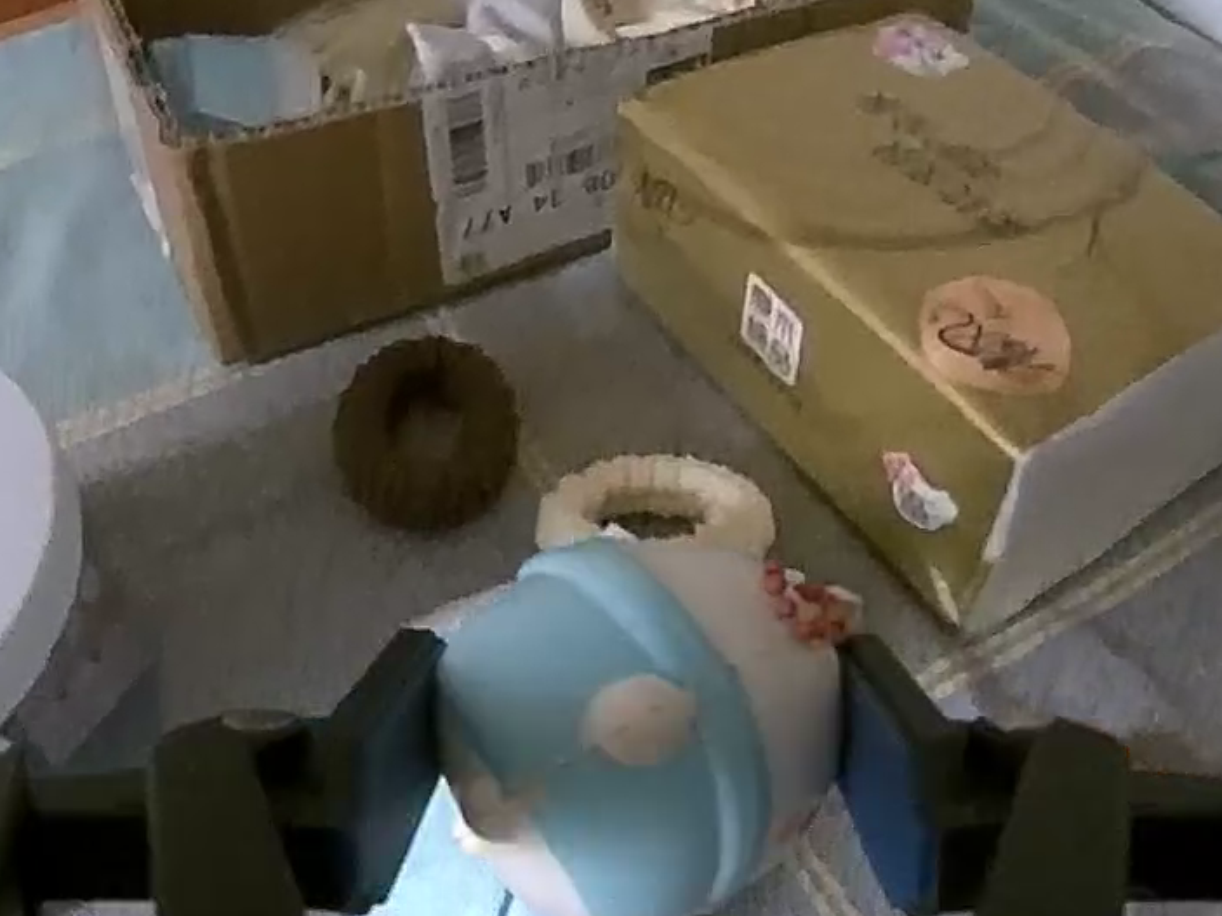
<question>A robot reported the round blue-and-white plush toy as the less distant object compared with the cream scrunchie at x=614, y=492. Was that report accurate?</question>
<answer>yes</answer>
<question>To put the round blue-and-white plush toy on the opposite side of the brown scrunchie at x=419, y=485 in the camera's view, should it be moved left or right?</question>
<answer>left</answer>
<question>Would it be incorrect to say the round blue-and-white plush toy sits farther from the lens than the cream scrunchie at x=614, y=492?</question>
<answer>yes</answer>
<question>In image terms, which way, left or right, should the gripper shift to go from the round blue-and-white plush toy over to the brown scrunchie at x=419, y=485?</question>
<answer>left</answer>
